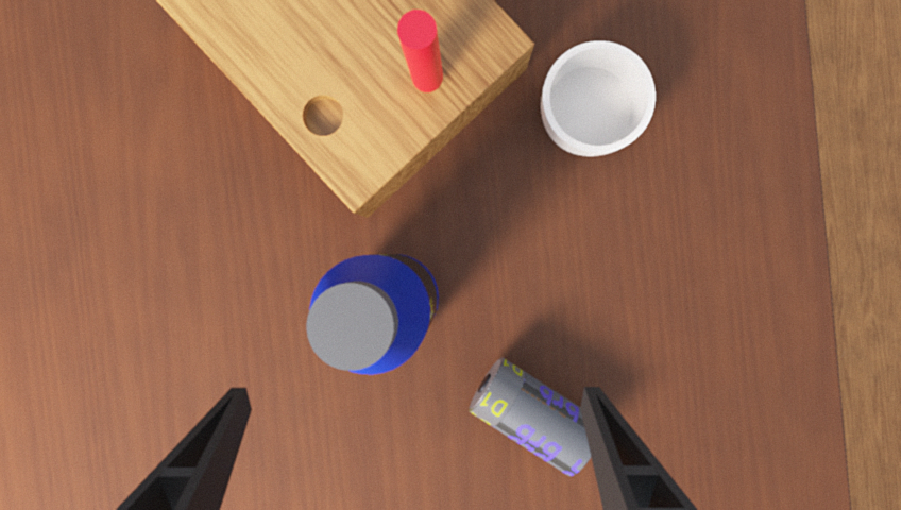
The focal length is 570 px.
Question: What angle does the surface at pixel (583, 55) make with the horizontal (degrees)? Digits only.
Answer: 85

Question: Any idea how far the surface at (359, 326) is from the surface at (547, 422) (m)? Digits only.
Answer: 0.131

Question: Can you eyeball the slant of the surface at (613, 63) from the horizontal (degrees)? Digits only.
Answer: 84

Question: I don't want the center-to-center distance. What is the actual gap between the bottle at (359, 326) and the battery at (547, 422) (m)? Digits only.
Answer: 0.040

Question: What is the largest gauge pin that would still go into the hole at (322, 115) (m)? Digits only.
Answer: 0.020

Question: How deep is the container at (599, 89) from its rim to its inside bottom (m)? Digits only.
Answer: 0.022

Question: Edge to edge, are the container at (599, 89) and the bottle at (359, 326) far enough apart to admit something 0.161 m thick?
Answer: No.

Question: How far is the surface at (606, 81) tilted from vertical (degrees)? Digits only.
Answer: 90

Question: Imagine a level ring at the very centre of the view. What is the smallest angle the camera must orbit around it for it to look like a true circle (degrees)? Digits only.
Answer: 2

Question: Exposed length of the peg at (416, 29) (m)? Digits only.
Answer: 0.059

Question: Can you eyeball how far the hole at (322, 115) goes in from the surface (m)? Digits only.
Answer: 0.007

